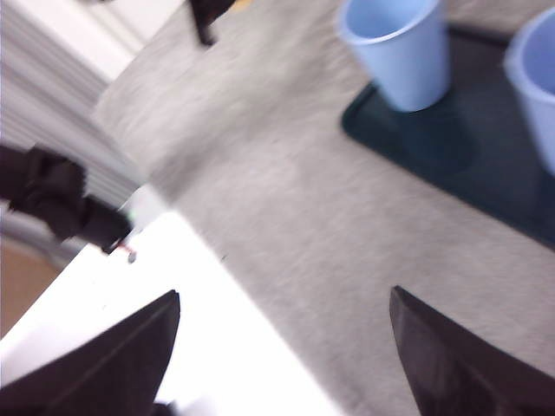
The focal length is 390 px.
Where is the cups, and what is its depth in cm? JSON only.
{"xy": [399, 48], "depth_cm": 31.0}
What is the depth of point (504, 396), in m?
0.068
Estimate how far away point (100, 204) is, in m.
0.499
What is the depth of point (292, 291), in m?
0.366
